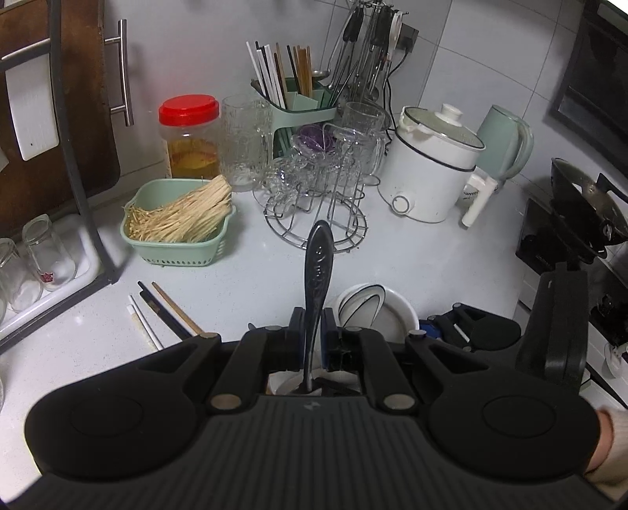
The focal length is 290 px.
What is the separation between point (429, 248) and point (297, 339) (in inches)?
17.27

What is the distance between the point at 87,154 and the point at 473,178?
625 mm

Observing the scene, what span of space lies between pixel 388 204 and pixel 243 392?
1.754 ft

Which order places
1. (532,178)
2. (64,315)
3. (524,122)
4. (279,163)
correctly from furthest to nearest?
(532,178), (524,122), (279,163), (64,315)

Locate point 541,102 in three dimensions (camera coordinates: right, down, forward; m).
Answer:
(0.796, -0.508, 0.704)

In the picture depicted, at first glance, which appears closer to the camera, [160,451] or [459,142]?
[160,451]

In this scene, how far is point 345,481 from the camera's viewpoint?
38mm

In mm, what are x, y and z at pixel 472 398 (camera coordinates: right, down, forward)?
(37, 36, 55)

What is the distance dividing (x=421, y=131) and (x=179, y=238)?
402mm

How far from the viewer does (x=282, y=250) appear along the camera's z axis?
42.0 cm

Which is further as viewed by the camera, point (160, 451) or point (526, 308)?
point (526, 308)

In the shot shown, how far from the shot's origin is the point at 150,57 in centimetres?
31.5

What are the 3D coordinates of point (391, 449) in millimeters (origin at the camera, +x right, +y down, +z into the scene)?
(15, 38, 44)

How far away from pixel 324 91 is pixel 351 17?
0.178 m

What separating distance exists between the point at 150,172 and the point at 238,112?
189 millimetres

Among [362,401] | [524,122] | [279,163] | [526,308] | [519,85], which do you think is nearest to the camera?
[362,401]

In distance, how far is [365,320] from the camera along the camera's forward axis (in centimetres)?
22.4

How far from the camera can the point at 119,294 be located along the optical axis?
30.6 centimetres

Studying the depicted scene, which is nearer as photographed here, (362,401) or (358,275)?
(362,401)

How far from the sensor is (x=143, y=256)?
1.069 ft

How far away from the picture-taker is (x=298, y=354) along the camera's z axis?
10.4 centimetres

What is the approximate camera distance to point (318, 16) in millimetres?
469

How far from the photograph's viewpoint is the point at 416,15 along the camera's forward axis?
664mm
